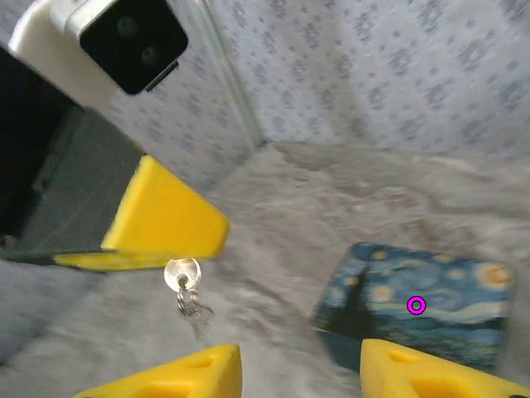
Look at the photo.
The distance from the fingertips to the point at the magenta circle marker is 287 millimeters.
